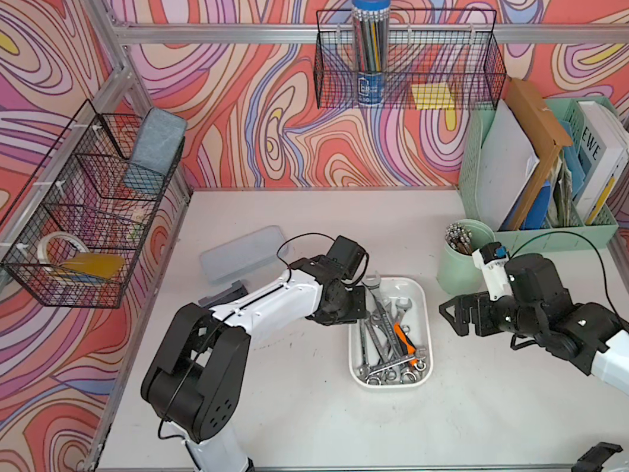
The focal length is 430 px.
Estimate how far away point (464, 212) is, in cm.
117.2
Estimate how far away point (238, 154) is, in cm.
117.0
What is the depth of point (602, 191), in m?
1.03
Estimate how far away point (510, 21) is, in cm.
92.1
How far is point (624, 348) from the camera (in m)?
0.52
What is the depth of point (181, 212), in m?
1.23
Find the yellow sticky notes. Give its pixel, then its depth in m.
(435, 96), 0.933 m
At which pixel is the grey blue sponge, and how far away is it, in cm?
(157, 149), 82.7 cm
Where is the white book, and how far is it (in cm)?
(612, 143), 95.4 cm
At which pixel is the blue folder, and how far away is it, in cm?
(536, 214), 102.0 cm
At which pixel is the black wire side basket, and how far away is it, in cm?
(92, 206), 81.9 cm
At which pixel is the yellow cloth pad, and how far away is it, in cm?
(90, 264), 68.1 cm
